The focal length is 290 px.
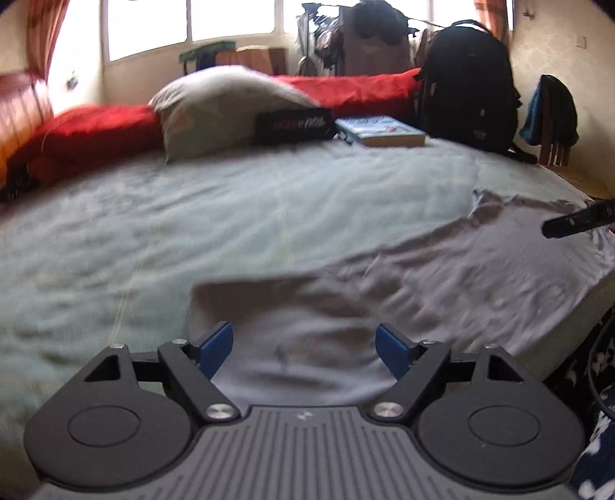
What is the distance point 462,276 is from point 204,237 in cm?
27.2

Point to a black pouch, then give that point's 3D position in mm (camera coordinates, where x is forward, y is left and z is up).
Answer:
(296, 125), at (656, 21, 332)

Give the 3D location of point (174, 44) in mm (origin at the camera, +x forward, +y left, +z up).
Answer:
(1689, 1072, 1772)

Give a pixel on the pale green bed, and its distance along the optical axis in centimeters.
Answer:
[192,219], 34.8 centimeters

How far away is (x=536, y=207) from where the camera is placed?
1.195ft

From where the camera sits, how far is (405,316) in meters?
0.19

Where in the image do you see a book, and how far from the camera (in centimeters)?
[381, 131], 67.6 centimeters

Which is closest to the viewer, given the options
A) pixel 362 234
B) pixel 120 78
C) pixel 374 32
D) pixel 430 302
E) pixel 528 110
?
pixel 430 302

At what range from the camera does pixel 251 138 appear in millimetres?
656

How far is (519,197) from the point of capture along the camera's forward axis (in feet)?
1.22

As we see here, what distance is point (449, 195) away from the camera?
0.40 meters

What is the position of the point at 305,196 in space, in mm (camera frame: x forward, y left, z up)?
(394, 0, 88)

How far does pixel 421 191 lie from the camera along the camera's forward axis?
405mm

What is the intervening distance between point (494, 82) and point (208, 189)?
34.44 inches

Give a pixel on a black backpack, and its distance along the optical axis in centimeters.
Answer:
(469, 85), 65.0 centimeters

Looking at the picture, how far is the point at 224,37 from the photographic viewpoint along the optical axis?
1.78 meters

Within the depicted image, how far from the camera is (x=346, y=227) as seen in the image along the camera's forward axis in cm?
32.3

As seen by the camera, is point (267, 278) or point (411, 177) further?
point (411, 177)

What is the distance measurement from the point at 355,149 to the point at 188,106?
44.6cm

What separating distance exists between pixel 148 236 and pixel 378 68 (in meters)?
1.99

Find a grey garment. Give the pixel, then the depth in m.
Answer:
(454, 285), 0.224 m

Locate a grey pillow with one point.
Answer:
(227, 108)

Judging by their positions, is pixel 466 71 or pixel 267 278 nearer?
pixel 267 278
